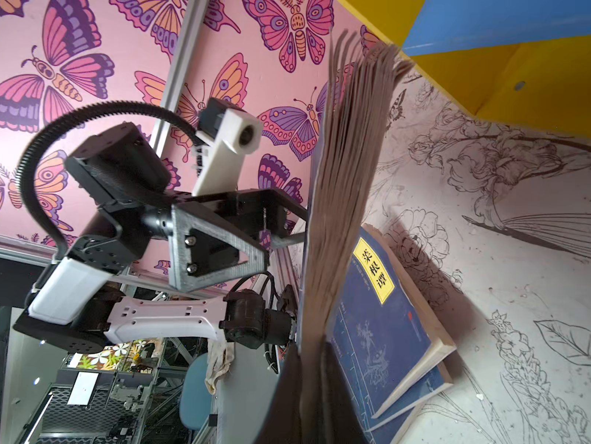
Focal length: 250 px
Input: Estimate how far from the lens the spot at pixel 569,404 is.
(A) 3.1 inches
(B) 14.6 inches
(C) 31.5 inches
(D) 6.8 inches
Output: D
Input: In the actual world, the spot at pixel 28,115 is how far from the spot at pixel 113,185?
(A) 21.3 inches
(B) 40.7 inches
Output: A
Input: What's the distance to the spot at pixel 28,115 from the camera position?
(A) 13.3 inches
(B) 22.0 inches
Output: B
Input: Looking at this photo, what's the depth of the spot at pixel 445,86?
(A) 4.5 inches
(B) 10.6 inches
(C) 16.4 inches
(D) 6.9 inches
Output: B
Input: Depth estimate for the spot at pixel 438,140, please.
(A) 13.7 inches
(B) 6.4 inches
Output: A
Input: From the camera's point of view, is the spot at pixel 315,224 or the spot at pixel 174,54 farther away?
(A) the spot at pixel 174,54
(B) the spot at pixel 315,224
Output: A
